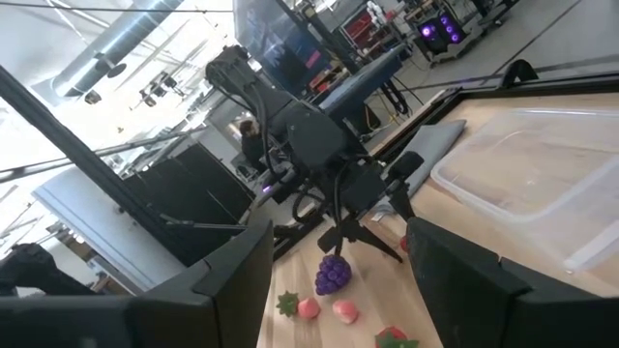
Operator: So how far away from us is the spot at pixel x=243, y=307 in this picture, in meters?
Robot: About 0.074 m.
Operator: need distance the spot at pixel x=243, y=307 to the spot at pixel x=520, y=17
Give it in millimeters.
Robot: About 4927 mm.
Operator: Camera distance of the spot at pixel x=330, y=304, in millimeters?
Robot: About 469 mm.
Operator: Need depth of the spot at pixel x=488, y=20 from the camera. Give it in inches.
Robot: About 164.0 in.
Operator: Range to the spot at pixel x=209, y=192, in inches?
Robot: About 183.2 in.
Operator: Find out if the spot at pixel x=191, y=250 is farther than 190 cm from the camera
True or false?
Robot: False.
